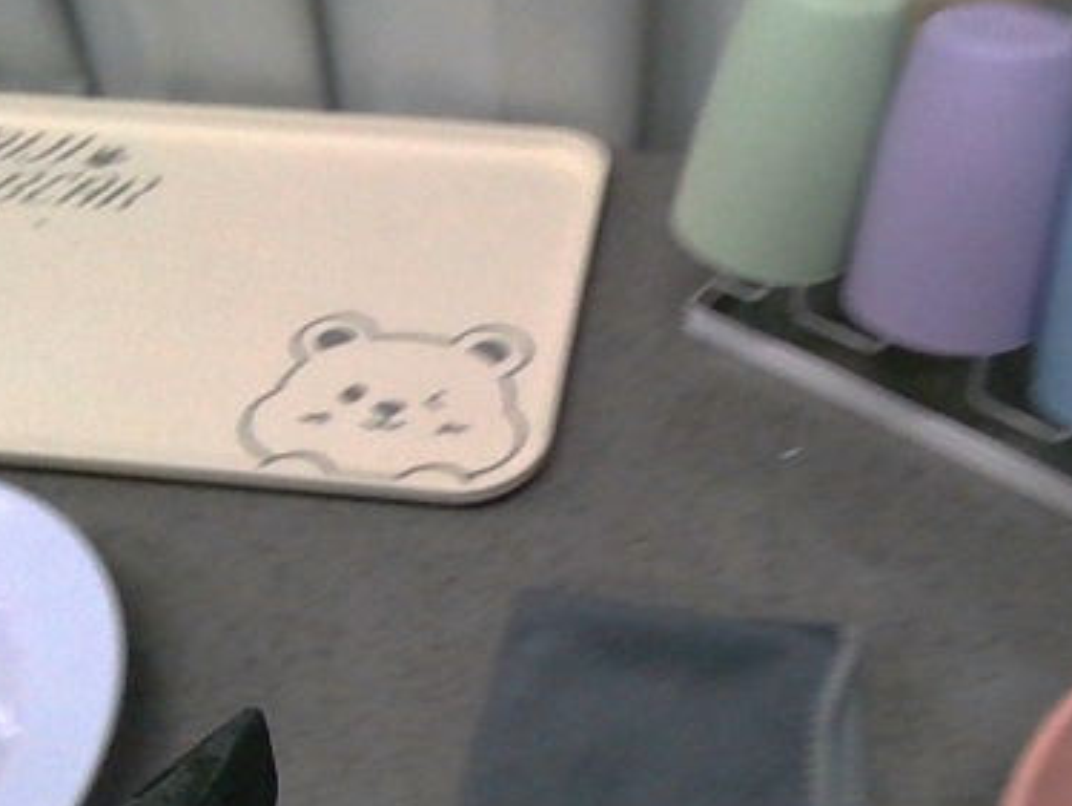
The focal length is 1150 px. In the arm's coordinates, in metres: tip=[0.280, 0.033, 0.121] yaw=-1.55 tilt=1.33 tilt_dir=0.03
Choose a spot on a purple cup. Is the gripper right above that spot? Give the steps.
Purple cup: pixel (978, 139)
Where the gripper would land: below the image
Gap right in the image ≈ 0.106 m
Gap up in the image ≈ 0.295 m
Image right, in the arm's axes = (cos(yaw), sin(yaw)) = (cos(-1.55), sin(-1.55)) = (0.021, -1.000)
Image up, in the arm's axes = (-sin(yaw), cos(yaw)) = (1.000, 0.021)
Move = gap right × image right + gap up × image up = 0.106 × (0.021, -1.000) + 0.295 × (1.000, 0.021) = (0.297, -0.100) m
New position = tip + move = (0.280, 0.033) + (0.297, -0.100) = (0.577, -0.067) m
Distance to move = √(0.297² + (-0.100)²) = 0.313 m
Lined up (within 0.02 m)? 0.313 ≥ 0.02, so no
